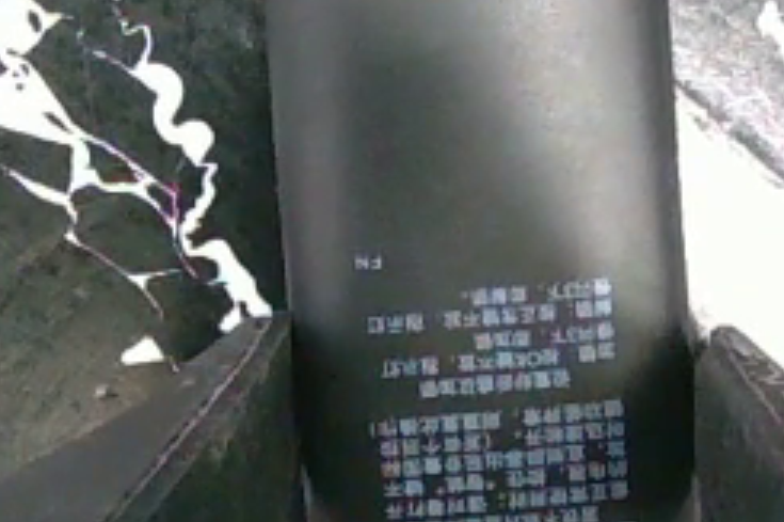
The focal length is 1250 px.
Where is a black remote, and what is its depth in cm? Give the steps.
Pixel: (472, 152)
Endpoints: (277, 161), (673, 132)
Size in pixels = sqrt((673 - 277)^2 + (161 - 132)^2) = 397 px
True size ≈ 4.4 cm
Depth = focal length * true size / size in pixels = 1250 * 4.4 / 397 = 13.9 cm
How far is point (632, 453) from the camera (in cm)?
13.8
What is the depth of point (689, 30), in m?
0.155
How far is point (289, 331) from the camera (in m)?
0.138
